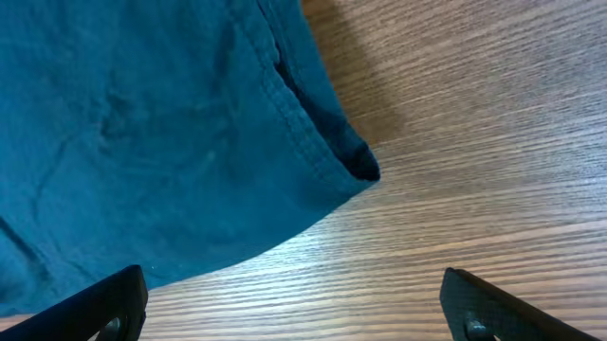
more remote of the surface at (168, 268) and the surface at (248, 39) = The surface at (168, 268)
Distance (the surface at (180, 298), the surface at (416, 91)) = 9 inches
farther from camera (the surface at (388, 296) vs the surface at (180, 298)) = The surface at (180, 298)
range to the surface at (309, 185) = 6 inches
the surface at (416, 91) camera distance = 5 inches
